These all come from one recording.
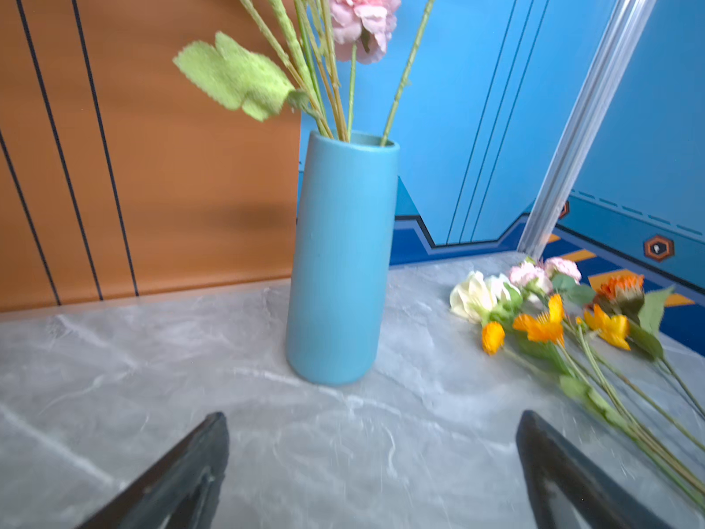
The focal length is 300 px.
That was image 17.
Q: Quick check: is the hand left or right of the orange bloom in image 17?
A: left
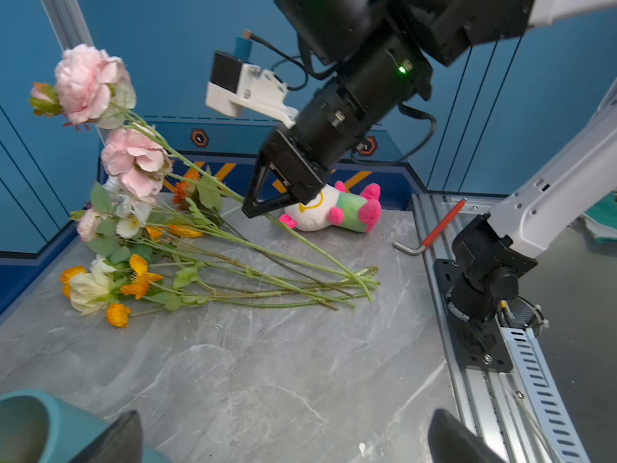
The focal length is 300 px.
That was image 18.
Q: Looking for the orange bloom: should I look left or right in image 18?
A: left
